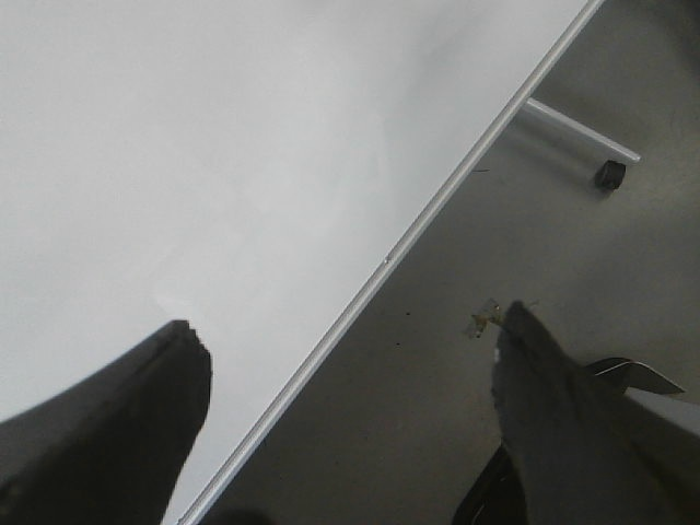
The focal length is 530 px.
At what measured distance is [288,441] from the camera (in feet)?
3.48

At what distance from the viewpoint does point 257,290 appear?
39.9 cm

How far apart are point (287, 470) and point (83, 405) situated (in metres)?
1.05

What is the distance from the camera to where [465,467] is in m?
1.01

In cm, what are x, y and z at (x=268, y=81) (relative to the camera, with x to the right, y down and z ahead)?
(-5.5, -10.4, 35.7)

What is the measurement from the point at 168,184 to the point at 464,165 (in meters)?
0.29

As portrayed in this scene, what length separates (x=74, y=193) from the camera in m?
0.30

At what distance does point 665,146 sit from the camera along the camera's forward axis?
1.20m

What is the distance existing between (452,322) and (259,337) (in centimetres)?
75.7

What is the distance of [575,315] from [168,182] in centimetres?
96.4

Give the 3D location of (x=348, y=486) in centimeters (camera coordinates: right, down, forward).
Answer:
(-0.5, 46.9, 102.1)

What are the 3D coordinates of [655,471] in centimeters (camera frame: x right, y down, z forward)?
(3.8, 2.9, 6.7)

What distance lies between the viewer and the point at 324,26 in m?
0.37

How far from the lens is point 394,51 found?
16.39 inches

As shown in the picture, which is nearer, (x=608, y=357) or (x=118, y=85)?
(x=118, y=85)

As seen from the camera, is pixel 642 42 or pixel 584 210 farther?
pixel 642 42

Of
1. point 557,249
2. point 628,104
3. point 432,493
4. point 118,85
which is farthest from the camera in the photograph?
point 628,104

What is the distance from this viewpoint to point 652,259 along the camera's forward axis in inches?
43.93

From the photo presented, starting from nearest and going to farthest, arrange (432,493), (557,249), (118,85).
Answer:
(118,85), (432,493), (557,249)

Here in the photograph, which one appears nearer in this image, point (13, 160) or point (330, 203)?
point (13, 160)

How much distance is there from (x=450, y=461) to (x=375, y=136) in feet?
2.60

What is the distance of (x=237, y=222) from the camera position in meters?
0.37

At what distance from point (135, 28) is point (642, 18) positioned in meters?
1.40
